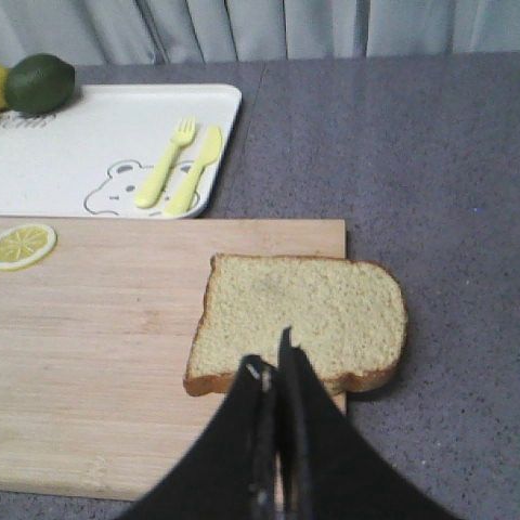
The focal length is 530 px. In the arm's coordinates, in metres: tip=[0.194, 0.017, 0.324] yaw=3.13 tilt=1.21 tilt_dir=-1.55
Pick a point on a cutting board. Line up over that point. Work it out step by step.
Cutting board: pixel (55, 358)
Spot straight below the gripper: below the image
Error right in the image: about -0.171 m
Error up in the image: about 0.165 m
Image right, in the arm's axes = (cos(yaw), sin(yaw)) = (cos(3.13), sin(3.13)) = (-1.000, 0.012)
Image up, in the arm's axes = (-sin(yaw), cos(yaw)) = (-0.012, -1.000)
Move = error right * image right + error up * image up = -0.171 * (-1.000, 0.012) + 0.165 * (-0.012, -1.000) = (0.169, -0.167) m
Target = tip + move = (0.194, 0.017) + (0.169, -0.167) = (0.363, -0.150) m
Distance to move = sqrt(0.169^2 + (-0.167)^2) = 0.238 m
Already lined up (within 0.02 m)? 0.238 >= 0.02, so no
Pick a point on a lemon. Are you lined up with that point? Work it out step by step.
Lemon: pixel (16, 248)
Spot straight below the gripper: below the image
Error right in the image: about -0.236 m
Error up in the image: about 0.279 m
Image right, in the arm's axes = (cos(yaw), sin(yaw)) = (cos(3.13), sin(3.13)) = (-1.000, 0.012)
Image up, in the arm's axes = (-sin(yaw), cos(yaw)) = (-0.012, -1.000)
Move = error right * image right + error up * image up = -0.236 * (-1.000, 0.012) + 0.279 * (-0.012, -1.000) = (0.233, -0.282) m
Target = tip + move = (0.194, 0.017) + (0.233, -0.282) = (0.427, -0.265) m
Distance to move = sqrt(0.233^2 + (-0.282)^2) = 0.366 m
Lined up (within 0.02 m)? 0.366 >= 0.02, so no
